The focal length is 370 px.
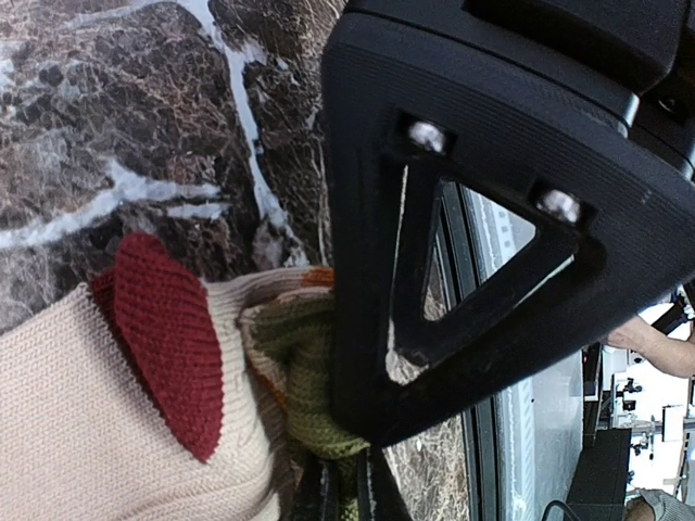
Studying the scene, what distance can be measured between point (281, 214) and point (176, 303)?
48mm

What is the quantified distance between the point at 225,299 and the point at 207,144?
0.134ft

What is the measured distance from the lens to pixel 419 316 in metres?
0.116

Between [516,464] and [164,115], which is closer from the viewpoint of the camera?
[164,115]

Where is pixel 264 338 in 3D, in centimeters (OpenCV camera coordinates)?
(-1.7, 1.8, 8.4)

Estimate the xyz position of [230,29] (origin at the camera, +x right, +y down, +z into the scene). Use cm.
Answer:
(-3.5, -7.4, 10.0)

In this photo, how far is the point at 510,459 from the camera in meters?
0.217

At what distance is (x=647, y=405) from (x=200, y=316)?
290.3 cm

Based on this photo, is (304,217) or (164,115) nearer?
(164,115)

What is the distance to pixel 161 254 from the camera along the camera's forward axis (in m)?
0.067

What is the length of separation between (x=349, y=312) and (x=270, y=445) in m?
0.044

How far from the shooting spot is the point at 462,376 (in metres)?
0.061

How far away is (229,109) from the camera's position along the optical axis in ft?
0.319

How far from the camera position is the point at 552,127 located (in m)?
0.038

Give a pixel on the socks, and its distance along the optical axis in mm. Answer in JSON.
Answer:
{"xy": [65, 413], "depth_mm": 53}

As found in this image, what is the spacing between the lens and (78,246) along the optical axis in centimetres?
6.4

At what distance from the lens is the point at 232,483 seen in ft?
0.239

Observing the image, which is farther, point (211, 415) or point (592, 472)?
point (592, 472)
